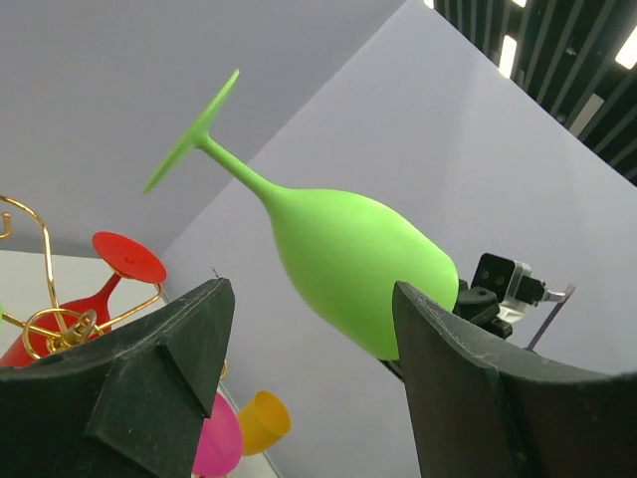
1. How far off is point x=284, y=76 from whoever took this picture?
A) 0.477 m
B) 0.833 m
B) 0.833 m
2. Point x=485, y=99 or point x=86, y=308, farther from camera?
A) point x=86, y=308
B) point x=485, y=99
B) point x=485, y=99
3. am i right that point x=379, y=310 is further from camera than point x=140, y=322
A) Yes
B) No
A) Yes
